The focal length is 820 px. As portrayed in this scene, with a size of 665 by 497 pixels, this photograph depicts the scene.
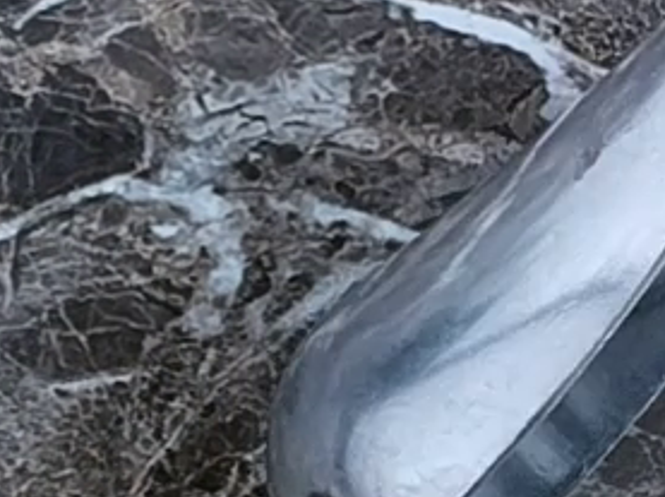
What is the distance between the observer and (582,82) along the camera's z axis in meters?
0.153

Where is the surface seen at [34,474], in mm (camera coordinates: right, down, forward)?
(-48, 38, 127)

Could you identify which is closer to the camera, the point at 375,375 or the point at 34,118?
the point at 375,375

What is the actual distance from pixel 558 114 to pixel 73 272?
3.66 inches

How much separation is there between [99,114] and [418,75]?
0.188ft

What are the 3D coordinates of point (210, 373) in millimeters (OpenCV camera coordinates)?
(-20, 21, 134)

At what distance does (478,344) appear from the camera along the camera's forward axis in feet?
0.292

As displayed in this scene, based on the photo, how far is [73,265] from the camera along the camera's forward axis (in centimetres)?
13.1

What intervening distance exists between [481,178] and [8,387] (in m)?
0.090

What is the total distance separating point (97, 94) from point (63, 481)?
65 mm

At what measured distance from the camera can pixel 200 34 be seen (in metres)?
0.139

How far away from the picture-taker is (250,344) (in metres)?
0.136

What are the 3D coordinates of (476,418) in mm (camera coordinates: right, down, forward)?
(16, 19, 89)

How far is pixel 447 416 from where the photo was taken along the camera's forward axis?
89 mm

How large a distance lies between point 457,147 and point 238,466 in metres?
0.068

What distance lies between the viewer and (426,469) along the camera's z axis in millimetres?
88

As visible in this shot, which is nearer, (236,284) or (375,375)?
(375,375)

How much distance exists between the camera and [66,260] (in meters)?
0.131

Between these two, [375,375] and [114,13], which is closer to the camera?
[375,375]

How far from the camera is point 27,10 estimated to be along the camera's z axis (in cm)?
13.3

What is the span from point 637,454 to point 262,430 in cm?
7.2
